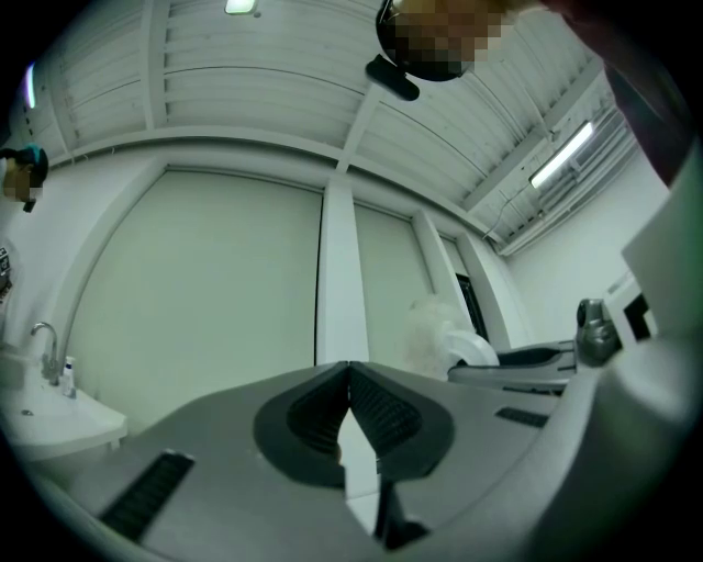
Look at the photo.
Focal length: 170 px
Measured from the camera, the closer of the spot at (392, 265) and the spot at (283, 261) is the spot at (283, 261).
The range from the camera to the spot at (267, 242) is 1.04 metres.
The photo places the spot at (432, 178) at a depth of 1.52 metres.
In camera coordinates, the spot at (364, 212) has a depth of 1.54 metres.
